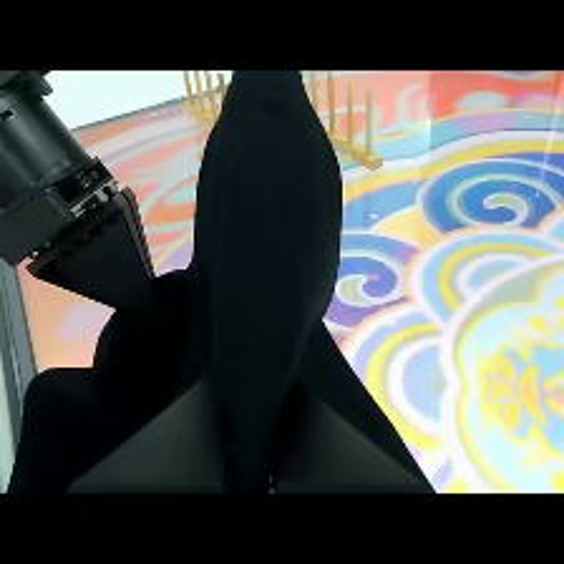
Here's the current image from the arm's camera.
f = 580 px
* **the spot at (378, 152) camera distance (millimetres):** 814
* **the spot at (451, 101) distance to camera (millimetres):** 895
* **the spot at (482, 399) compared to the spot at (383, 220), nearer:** spot at (482, 399)
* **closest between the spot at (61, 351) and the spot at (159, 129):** spot at (61, 351)
